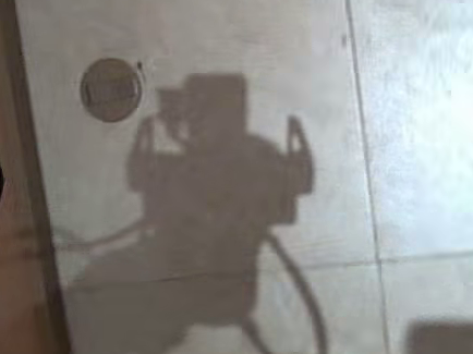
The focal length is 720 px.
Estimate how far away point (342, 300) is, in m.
0.640
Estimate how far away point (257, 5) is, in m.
0.622
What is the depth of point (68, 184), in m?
0.679
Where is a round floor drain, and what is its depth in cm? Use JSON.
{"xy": [112, 89], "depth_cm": 65.9}
